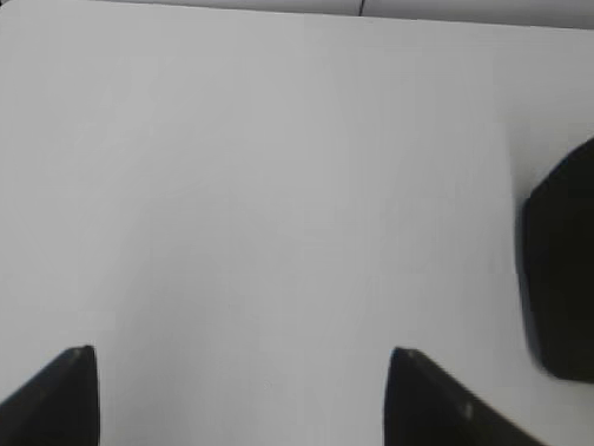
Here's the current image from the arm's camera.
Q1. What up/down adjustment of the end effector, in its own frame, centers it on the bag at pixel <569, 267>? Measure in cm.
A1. Down 7.9 centimetres.

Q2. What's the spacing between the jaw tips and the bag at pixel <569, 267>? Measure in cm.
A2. ~33.1 centimetres.

